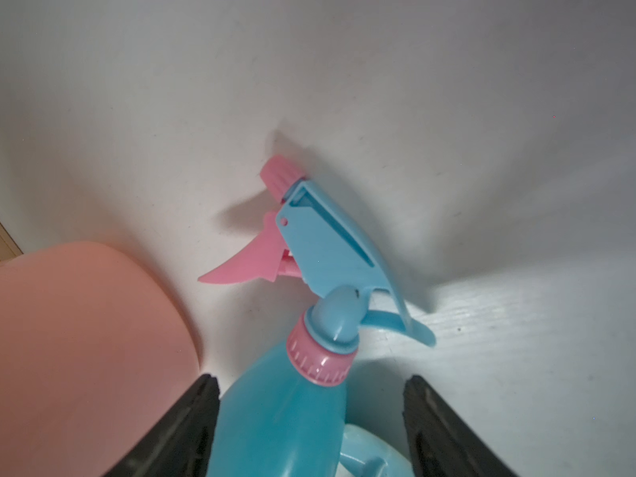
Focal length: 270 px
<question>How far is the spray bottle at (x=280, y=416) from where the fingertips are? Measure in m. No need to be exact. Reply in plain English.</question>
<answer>Right now, the spray bottle at (x=280, y=416) is 0.02 m from the gripper tips.</answer>
